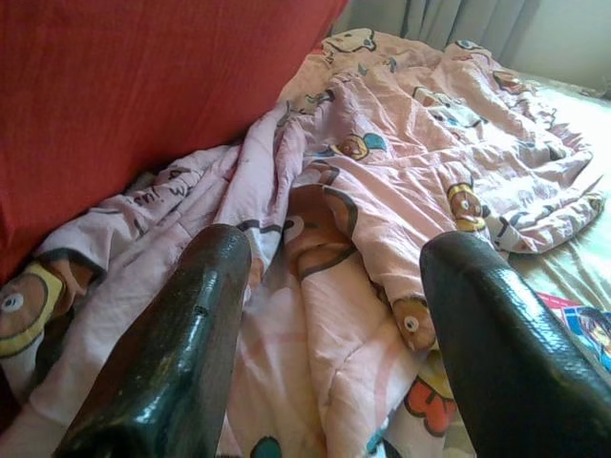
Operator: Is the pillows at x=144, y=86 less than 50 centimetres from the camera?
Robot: yes
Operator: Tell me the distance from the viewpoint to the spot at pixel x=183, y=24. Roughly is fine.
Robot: 26 centimetres
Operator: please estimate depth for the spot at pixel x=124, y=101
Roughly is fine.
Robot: 26 centimetres
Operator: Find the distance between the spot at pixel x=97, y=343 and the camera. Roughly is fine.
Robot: 29 centimetres
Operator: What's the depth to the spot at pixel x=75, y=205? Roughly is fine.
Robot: 29 centimetres
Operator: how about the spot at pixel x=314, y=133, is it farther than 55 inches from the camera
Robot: no
